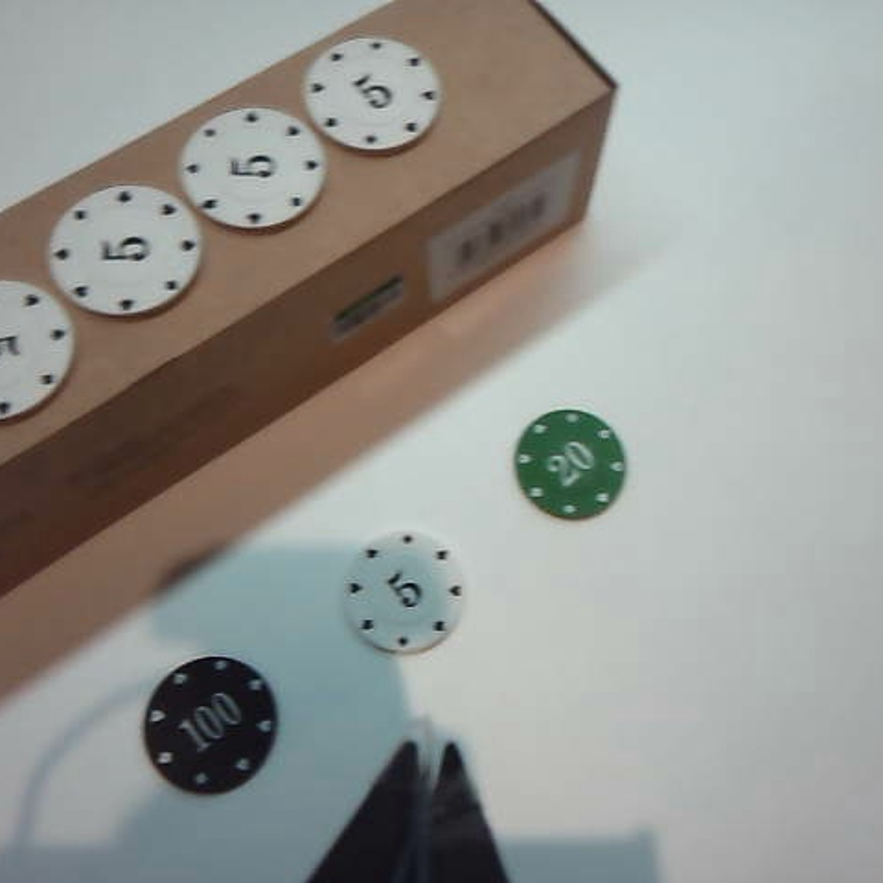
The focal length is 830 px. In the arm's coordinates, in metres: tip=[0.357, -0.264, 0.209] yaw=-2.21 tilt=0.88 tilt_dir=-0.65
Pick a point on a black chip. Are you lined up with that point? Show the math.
Black chip: at (210, 727)
Spot straight below the gripper: (460, 771)
Offset right in the picture ≈ -0.076 m
Offset up in the picture ≈ 0.011 m
Picture right, in the arm's axes = (cos(yaw), sin(yaw)) = (cos(-2.21), sin(-2.21)) = (-0.597, -0.803)
Picture up, in the arm's axes = (-sin(yaw), cos(yaw)) = (0.803, -0.597)
Move = offset right × picture right + offset up × picture up = -0.076 × (-0.597, -0.803) + 0.011 × (0.803, -0.597) = (0.054, 0.054) m
Target = tip + move = (0.357, -0.264) + (0.054, 0.054) = (0.411, -0.210) m
Distance to move = √(0.054² + 0.054²) = 0.076 m
Lined up (within 0.02 m)? 0.076 ≥ 0.02, so no
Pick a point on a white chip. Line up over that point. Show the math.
White chip: at (403, 589)
Spot straight below the gripper: (460, 771)
Offset right in the picture ≈ -0.021 m
Offset up in the picture ≈ 0.054 m
Picture right, in the arm's axes = (cos(yaw), sin(yaw)) = (cos(-2.21), sin(-2.21)) = (-0.597, -0.803)
Picture up, in the arm's axes = (-sin(yaw), cos(yaw)) = (0.803, -0.597)
Move = offset right × picture right + offset up × picture up = -0.021 × (-0.597, -0.803) + 0.054 × (0.803, -0.597) = (0.056, -0.015) m
Target = tip + move = (0.357, -0.264) + (0.056, -0.015) = (0.413, -0.279) m
Distance to move = √(0.056² + (-0.015)²) = 0.058 m
Lined up already (within 0.02 m)? 0.058 ≥ 0.02, so no
